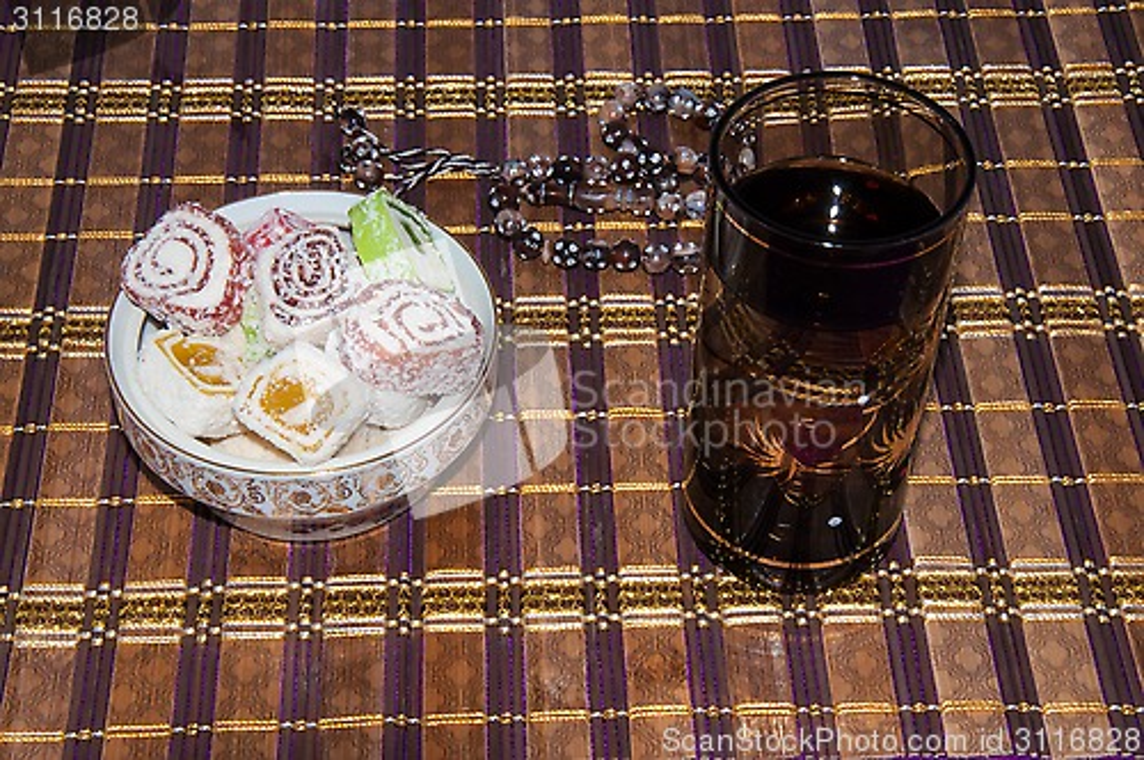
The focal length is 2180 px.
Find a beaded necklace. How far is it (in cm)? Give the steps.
Position in the image: (573, 179)
Opposite edges: (344, 170), (705, 188)
Apparent span = √((705 − 344)² + (188 − 170)²) = 361 px
True span ≈ 12.2 cm
Depth = focal length × true span / apparent span = 2180 × 12.2 / 361 = 73.7 cm
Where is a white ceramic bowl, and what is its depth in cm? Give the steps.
Position in the image: (289, 481)
Opposite edges: (129, 440), (490, 399)
Apparent span = √((490 − 129)² + (440 − 399)²) = 363 px
True span ≈ 10.3 cm
Depth = focal length × true span / apparent span = 2180 × 10.3 / 363 = 61.9 cm
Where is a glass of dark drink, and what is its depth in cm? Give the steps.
Position in the image: (817, 321)
Opposite edges: (776, 587), (854, 74)
Apparent span = √((854 − 776)² + (587 − 74)²) = 519 px
True span ≈ 14.3 cm
Depth = focal length × true span / apparent span = 2180 × 14.3 / 519 = 60.1 cm
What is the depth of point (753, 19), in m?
0.80
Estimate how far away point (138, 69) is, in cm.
78.5
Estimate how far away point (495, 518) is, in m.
0.66
